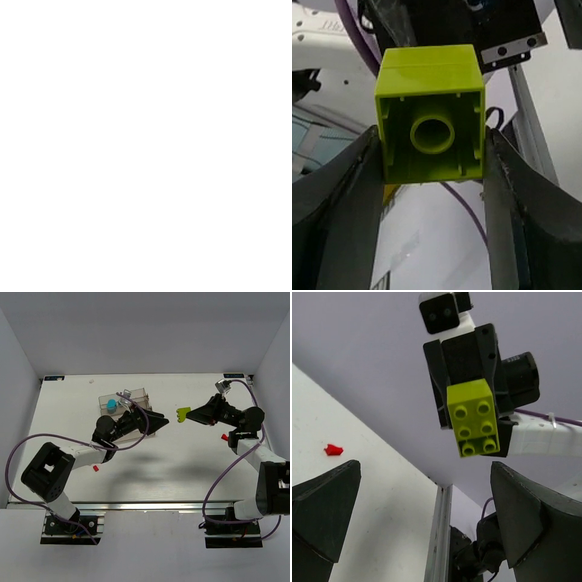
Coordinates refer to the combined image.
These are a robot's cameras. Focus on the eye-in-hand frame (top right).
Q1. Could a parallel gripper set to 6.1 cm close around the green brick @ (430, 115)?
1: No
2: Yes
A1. 2

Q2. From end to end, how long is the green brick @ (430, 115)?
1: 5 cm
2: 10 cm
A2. 1

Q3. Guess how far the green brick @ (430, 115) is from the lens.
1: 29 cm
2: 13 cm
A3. 2

